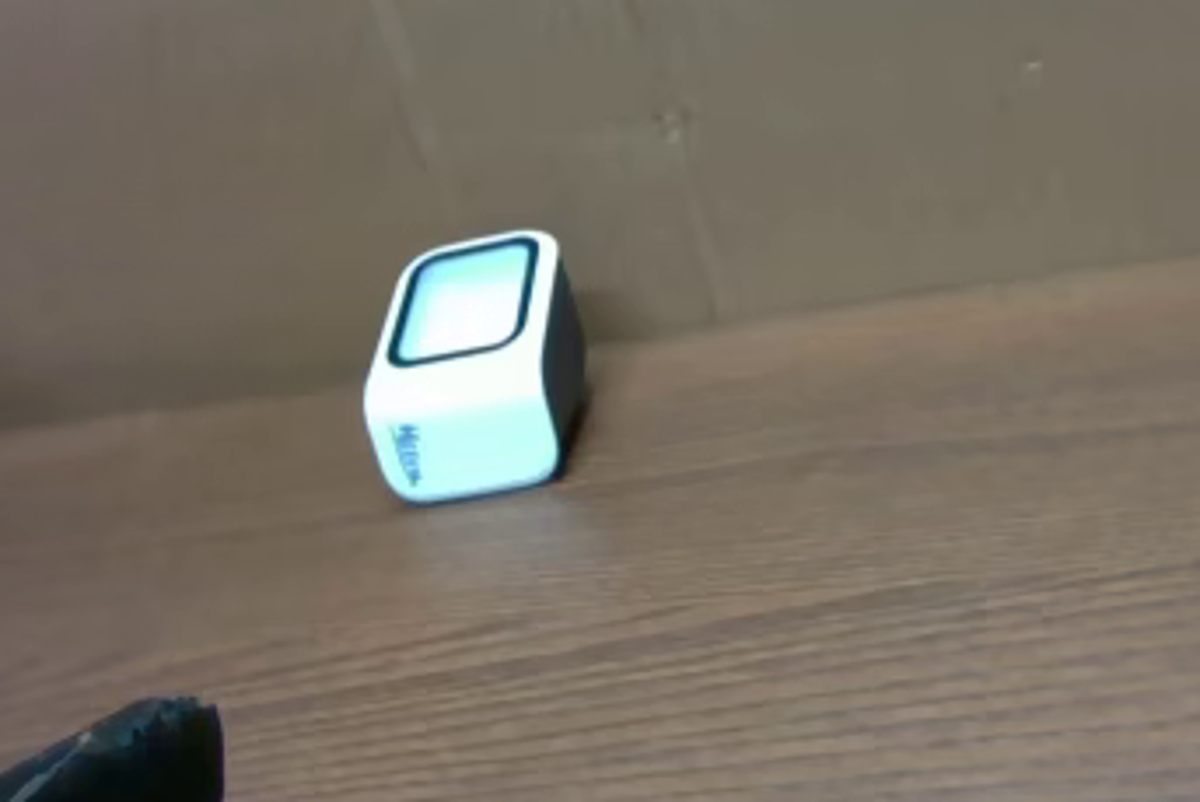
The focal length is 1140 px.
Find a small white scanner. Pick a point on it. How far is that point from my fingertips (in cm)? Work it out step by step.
Where the fingertips would meet: at (750, 766), depth ~ 9.5 cm
Small white scanner: at (477, 358), depth ~ 52.9 cm
Forward = object depth - fingertip depth = 52.9 - 9.5 = 43.4 cm
Right of the fingertips ~ -12.8 cm
Down from the fingertips ~ -3.0 cm
Distance = sqrt(forward**2 + right**2 + down**2) = sqrt(43.4**2 + (-12.8)**2 + (-3.0)**2) = 45.3 cm
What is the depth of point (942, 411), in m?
0.511
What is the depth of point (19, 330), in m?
0.770
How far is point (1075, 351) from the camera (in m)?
0.533
